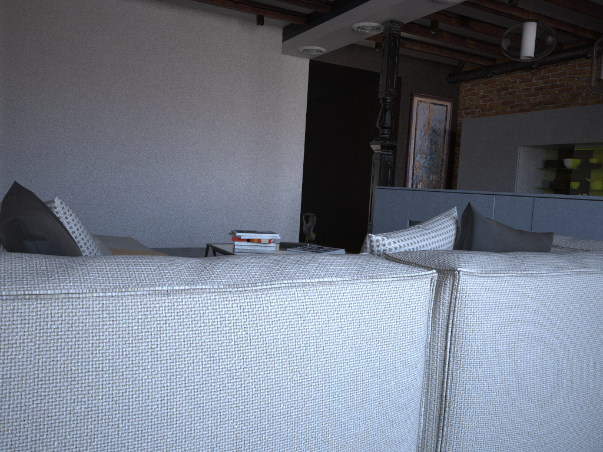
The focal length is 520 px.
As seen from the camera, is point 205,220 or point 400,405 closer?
point 400,405

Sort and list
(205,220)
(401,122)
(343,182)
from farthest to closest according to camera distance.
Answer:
(343,182)
(401,122)
(205,220)

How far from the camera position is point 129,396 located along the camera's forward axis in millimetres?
778

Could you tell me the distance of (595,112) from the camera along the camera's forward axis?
532 cm

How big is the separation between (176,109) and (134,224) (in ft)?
4.54

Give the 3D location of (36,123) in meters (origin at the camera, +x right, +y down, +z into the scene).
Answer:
(-2.68, -1.07, 5.28)

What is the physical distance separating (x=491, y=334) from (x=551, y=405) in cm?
26

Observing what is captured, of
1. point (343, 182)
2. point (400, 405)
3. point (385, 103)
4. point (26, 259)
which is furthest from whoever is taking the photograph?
point (343, 182)

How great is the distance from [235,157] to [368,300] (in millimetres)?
5490

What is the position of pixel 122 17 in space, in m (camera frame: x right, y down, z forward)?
(-1.91, -2.25, 5.56)

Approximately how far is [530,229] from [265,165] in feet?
12.5

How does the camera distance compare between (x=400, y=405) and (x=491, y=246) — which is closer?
(x=400, y=405)

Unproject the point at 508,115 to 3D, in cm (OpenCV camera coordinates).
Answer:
(248, -137, 626)

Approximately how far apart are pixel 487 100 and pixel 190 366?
7479 mm

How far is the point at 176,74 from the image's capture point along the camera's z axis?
5.89 metres

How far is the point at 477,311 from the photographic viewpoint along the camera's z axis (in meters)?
1.14

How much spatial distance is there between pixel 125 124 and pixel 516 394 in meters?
5.32

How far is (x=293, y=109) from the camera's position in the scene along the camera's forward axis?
6.63m

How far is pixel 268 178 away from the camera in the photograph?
6561 millimetres

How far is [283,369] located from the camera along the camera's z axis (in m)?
0.90

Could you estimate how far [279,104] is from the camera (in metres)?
6.53

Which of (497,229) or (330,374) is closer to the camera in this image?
(330,374)

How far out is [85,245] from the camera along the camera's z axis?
1612mm
